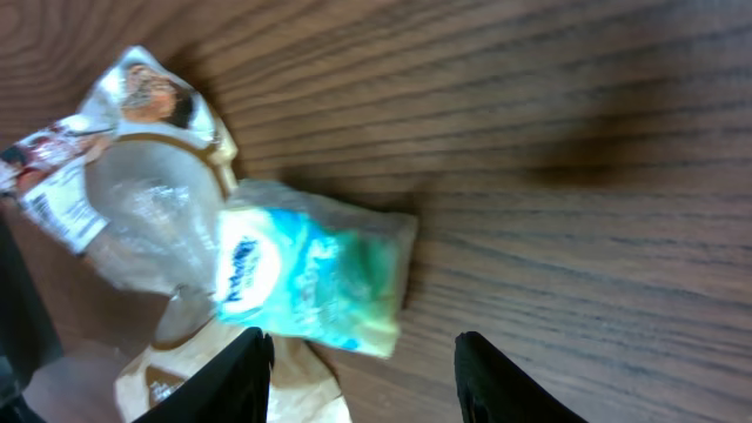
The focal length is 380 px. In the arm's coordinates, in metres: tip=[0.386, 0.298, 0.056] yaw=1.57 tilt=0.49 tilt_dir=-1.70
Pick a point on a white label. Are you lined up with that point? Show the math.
White label: pixel (59, 209)
Going straight down, the gripper lands at: (449, 250)
Offset right in the picture ≈ -0.187 m
Offset up in the picture ≈ -0.002 m
Picture right, in the arm's axes = (cos(yaw), sin(yaw)) = (cos(1.57), sin(1.57)) = (0.001, 1.000)
Picture up, in the arm's axes = (-sin(yaw), cos(yaw)) = (-1.000, 0.001)
Move = offset right × picture right + offset up × picture up = -0.187 × (0.001, 1.000) + (-0.002) × (-1.000, 0.001) = (0.002, -0.187) m
Goal = tip + move = (0.386, 0.298) + (0.002, -0.187) = (0.388, 0.111) m
Length of the move = √(0.002² + (-0.187)²) = 0.187 m
Lined up (within 0.02 m)? 0.187 ≥ 0.02, so no
